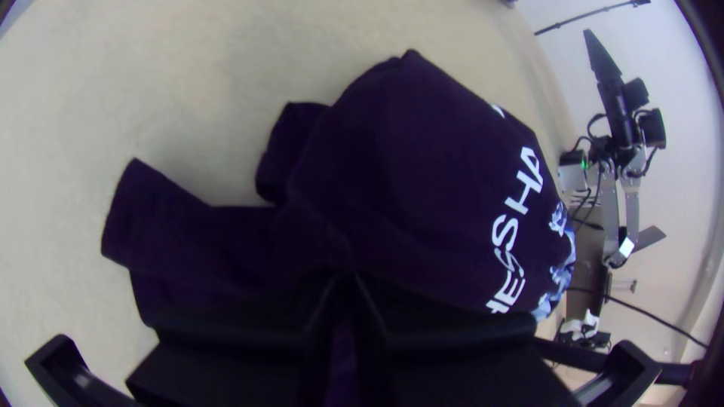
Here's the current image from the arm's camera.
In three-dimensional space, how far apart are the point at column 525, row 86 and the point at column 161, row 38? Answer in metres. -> 0.497 metres
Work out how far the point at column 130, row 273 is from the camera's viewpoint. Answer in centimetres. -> 10.9 centimetres from the camera.
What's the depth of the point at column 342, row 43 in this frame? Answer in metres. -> Its depth is about 0.184 metres.
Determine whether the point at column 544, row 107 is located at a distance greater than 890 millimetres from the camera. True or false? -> false
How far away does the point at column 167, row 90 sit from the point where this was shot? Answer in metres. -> Maybe 0.130 metres.
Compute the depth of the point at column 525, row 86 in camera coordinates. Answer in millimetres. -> That's 329 millimetres.
